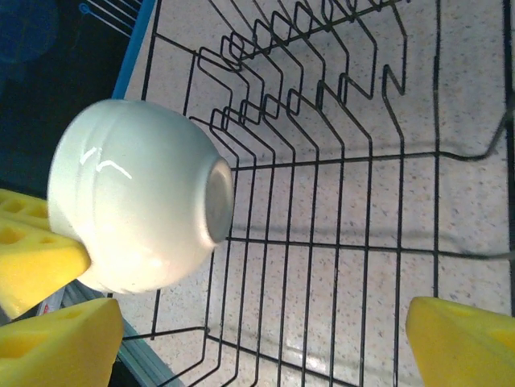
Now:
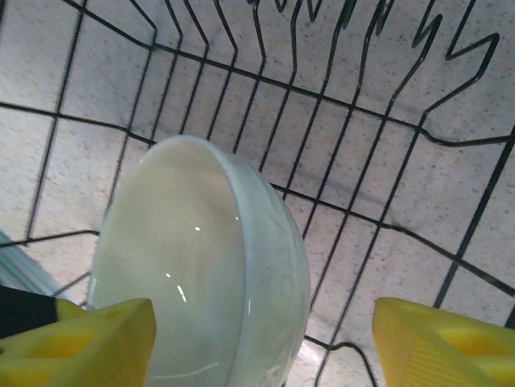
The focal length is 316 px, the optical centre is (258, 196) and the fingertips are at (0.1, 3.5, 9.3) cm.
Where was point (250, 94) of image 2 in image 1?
[291, 179]
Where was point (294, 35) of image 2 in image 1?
[301, 128]
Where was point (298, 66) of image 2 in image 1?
[318, 145]
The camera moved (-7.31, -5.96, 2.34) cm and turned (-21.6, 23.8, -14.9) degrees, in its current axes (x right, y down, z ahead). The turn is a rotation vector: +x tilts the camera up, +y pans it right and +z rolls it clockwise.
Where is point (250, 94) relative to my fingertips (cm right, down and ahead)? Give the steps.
Match in image 1: (291, 179)
Lens distortion: small
Without the rotation = (291, 179) rotated by (21.6, -23.8, 14.9) degrees = (174, 39)
Shift in x = 174 - 250 = -76 px
Pixels from centre = 174 - 258 = -84 px
Depth = (focal length × move right - pixels from centre × move ahead) / shift = (316 × (-7.31) - (-84) × 2.34) / (-76) = (-2309.96 - (-196.56)) / (-76) = -2113.4 / (-76) = 27.8 cm
Right of the camera = (x - centre x) × depth / focal length = (250 - 258) × 27.8 / 316 = -0.7 cm
Down from the camera = (y - centre y) × depth / focal length = (94 - 196) × 27.8 / 316 = -9.0 cm
Offset = (right, down, depth) - fingertips = (-0.7, -9.0, 27.8) - (0.1, 3.5, 9.3) = (-0.8, -12.5, 18.5) cm
Would the fingertips close on that exact spot? no
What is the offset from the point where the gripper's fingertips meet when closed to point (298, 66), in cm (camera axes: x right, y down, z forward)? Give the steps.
Match in image 1: (318, 145)
Lens distortion: small
Without the rotation = (318, 145) rotated by (21.6, -23.8, 14.9) degrees = (214, 10)
Shift in x = 214 - 298 = -84 px
Pixels from centre = 214 - 258 = -44 px
Depth = (focal length × move right - pixels from centre × move ahead) / shift = (316 × (-7.31) - (-44) × 2.34) / (-84) = (-2309.96 - (-102.96)) / (-84) = -2207 / (-84) = 26.3 cm
Right of the camera = (x - centre x) × depth / focal length = (298 - 258) × 26.3 / 316 = 3.3 cm
Down from the camera = (y - centre y) × depth / focal length = (66 - 196) × 26.3 / 316 = -10.8 cm
Offset = (right, down, depth) - fingertips = (3.3, -10.8, 26.3) - (0.1, 3.5, 9.3) = (3.2, -14.3, 17.0) cm
Would the fingertips close on that exact spot? no
